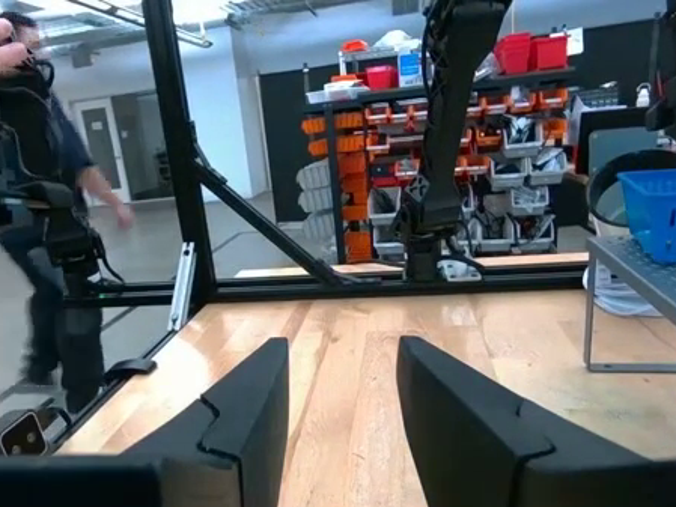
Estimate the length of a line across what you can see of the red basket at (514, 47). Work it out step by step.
Physical span ~ 15.8 cm
Edges: (513, 35), (513, 74)
Span in pixels = 74 - 35 = 39 px
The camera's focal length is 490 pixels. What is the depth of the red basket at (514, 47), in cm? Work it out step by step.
Distance = focal length * physical span / span in pixels = 490 * 15.8 / 39 = 198.5 cm
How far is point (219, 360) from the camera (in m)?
0.61
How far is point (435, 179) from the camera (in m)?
0.67
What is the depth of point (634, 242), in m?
0.44
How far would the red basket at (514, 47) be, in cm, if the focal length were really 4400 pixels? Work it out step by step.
Distance = focal length * physical span / span in pixels = 4400 * 15.8 / 39 = 1782.6 cm
